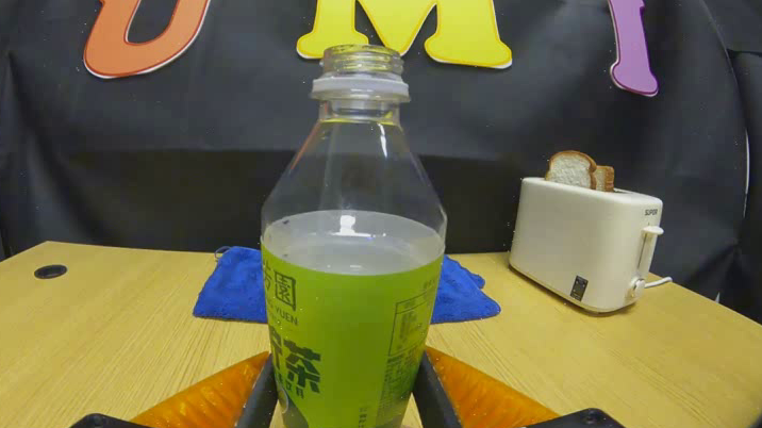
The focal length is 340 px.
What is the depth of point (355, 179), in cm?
9.4
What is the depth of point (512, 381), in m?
0.209
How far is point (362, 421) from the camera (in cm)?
10.2
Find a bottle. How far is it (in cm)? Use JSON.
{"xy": [353, 215], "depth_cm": 9.1}
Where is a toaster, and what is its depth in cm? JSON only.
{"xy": [584, 234], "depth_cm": 30.6}
